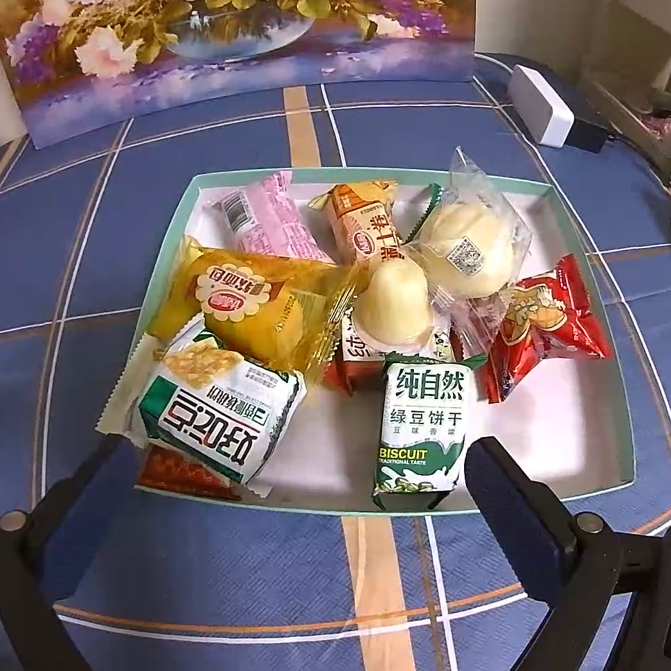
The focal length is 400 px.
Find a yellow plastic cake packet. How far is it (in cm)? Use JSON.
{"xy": [277, 310], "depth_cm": 19.1}
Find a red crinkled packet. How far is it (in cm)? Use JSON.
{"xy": [549, 322], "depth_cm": 17.7}
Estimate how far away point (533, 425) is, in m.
0.197
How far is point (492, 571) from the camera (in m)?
0.161
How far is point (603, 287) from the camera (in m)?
0.237
